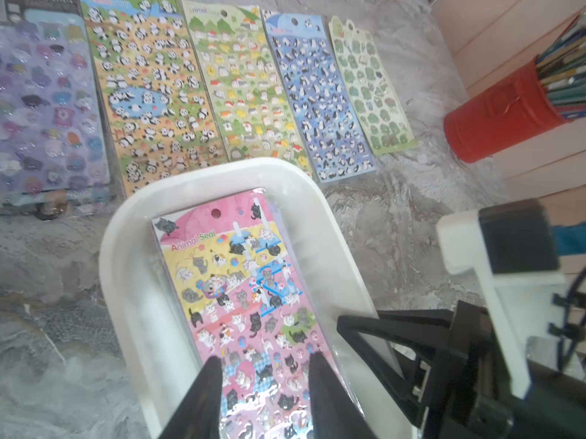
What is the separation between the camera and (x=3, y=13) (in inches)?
7.27

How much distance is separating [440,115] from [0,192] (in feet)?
1.813

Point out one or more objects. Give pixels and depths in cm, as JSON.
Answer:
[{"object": "pink cat sticker sheet", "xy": [224, 281], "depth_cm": 18.1}]

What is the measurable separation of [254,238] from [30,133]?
0.195 m

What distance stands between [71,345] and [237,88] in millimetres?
266

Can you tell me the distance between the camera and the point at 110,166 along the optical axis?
196 mm

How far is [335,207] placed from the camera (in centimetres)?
29.6

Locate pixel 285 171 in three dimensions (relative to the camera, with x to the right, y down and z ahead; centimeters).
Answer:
(-0.7, -3.7, 20.4)

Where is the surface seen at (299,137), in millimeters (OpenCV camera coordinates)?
(6, -90, 296)

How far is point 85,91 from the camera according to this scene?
201 millimetres

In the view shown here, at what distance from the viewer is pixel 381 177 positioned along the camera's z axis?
343 mm

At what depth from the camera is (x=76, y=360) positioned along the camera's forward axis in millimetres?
160

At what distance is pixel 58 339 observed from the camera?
0.516ft

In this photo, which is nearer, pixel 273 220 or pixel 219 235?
pixel 219 235

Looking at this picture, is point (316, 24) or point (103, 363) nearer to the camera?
point (103, 363)

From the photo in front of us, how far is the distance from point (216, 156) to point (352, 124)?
19.1 centimetres

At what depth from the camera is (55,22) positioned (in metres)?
0.202

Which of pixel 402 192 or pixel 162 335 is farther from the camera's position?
pixel 402 192
